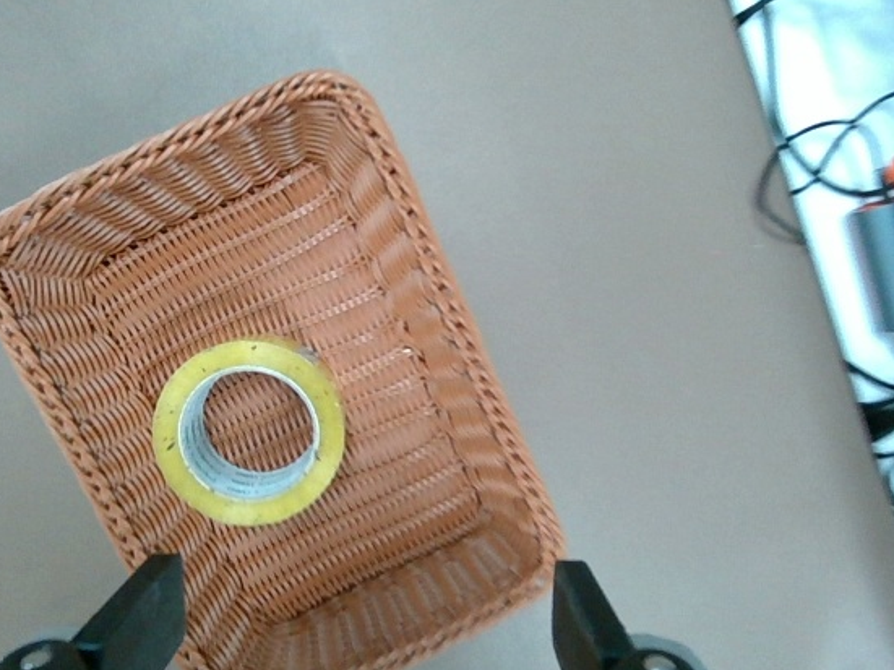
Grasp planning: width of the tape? 11.2 centimetres
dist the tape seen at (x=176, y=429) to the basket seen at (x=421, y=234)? 18.4 centimetres
